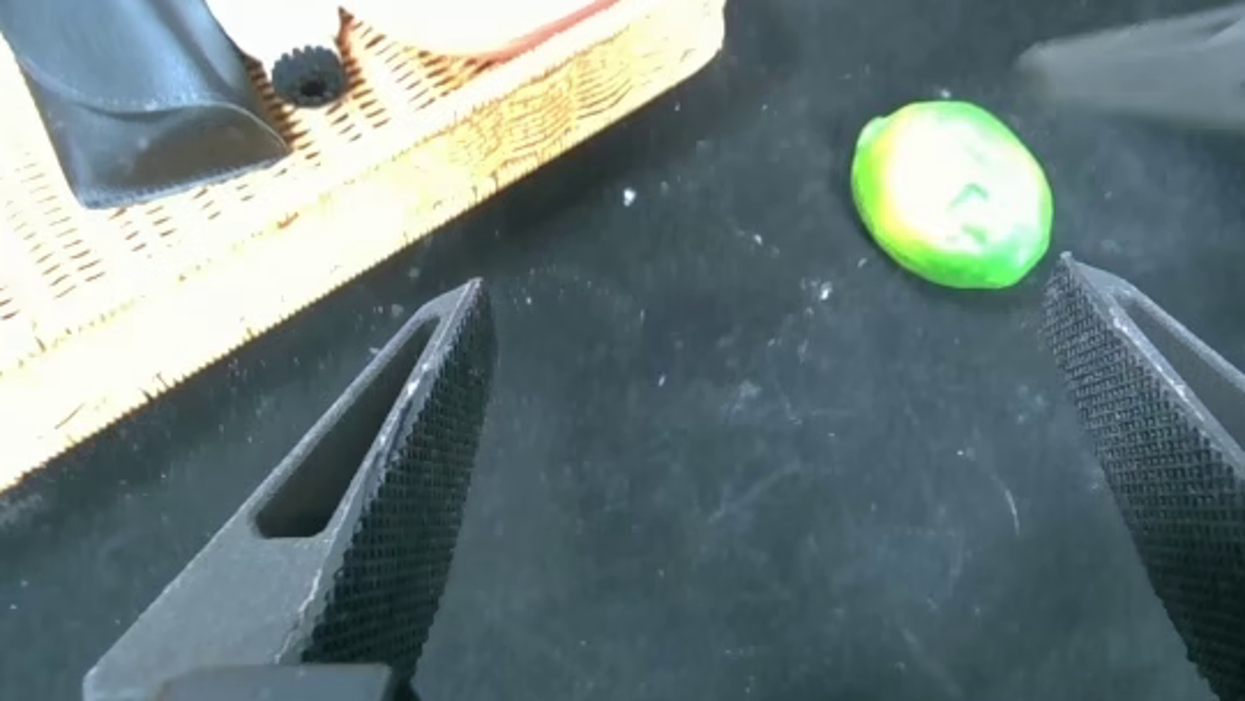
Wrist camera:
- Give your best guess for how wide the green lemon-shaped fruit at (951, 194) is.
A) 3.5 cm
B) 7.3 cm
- B) 7.3 cm
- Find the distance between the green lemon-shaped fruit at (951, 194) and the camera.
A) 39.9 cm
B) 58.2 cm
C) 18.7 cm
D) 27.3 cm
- D) 27.3 cm
